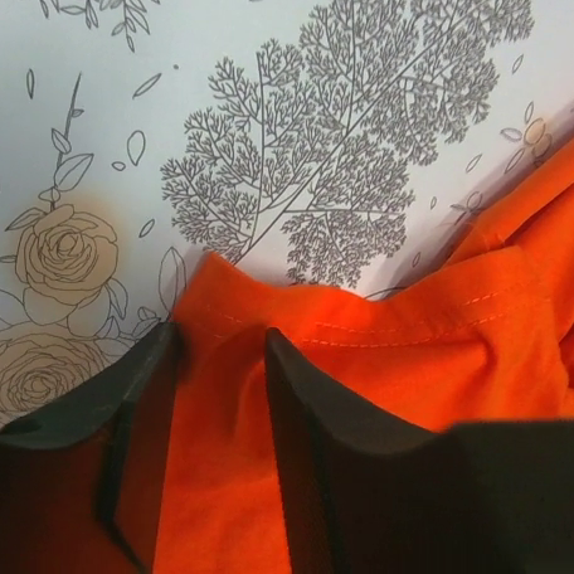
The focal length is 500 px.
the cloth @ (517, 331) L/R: right
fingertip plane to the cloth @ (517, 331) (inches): 0.2
